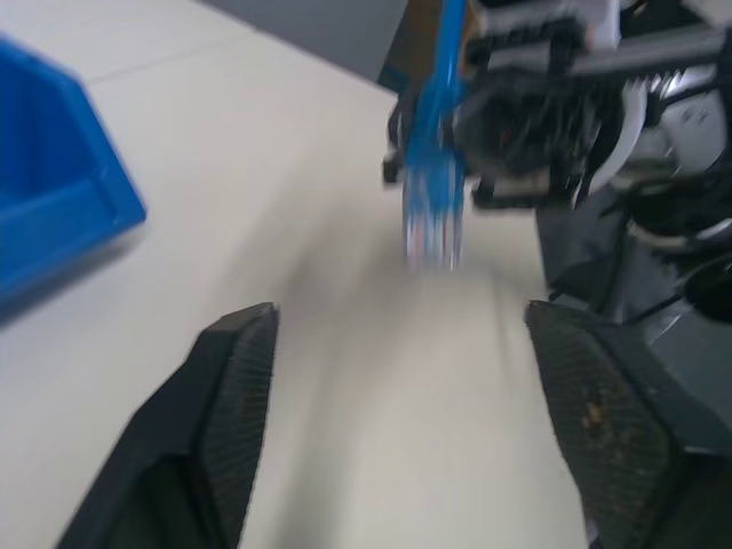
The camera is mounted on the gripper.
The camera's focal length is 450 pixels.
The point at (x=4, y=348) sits 17 centimeters from the camera.
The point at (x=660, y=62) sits 13 centimeters from the camera.
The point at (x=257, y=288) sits 24 centimeters from the camera.
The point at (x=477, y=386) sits 24 centimeters from the camera.
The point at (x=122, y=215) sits 20 centimeters from the camera.
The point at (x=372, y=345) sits 23 centimeters from the camera.
